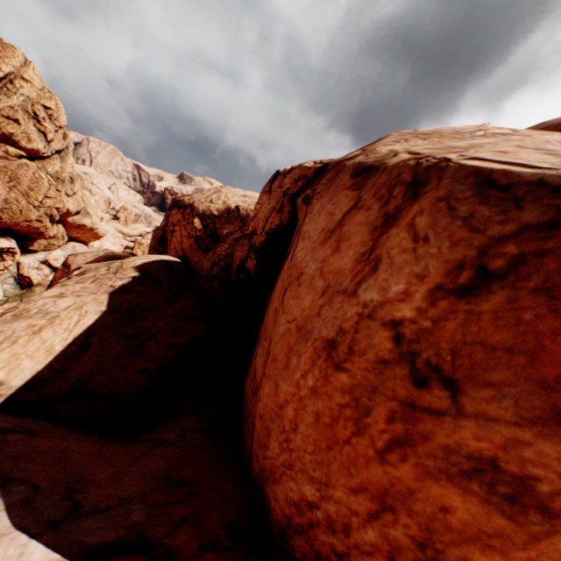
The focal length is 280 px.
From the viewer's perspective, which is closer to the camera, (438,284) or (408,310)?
(438,284)

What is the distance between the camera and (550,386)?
2.93 metres

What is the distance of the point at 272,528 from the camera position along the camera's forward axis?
562cm

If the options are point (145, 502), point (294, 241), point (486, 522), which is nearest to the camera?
point (486, 522)

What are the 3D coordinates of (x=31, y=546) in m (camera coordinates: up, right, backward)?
(-3.80, -3.55, -4.01)

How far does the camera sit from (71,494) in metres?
5.18

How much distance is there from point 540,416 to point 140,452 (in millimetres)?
8599

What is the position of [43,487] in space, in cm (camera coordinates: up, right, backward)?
(-382, -437, -516)

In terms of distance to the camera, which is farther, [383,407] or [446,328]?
[383,407]

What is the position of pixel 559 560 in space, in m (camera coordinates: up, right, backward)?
(-3.20, 3.19, -3.21)

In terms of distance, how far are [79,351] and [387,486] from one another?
10.9m

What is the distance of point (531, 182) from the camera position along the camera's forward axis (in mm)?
3297

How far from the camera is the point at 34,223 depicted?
40125 mm

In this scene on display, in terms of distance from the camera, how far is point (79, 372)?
32.0 feet

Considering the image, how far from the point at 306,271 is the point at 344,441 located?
3.90 m

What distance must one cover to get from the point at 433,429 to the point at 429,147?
241 inches

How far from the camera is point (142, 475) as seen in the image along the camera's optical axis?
6.32 m

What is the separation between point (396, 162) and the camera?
18.5 feet

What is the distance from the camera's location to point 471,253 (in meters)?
3.39

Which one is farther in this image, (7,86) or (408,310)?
(7,86)

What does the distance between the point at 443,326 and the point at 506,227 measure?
4.35 ft

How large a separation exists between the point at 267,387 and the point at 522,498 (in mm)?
4399

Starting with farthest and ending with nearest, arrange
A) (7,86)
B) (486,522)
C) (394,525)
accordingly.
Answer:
1. (7,86)
2. (394,525)
3. (486,522)
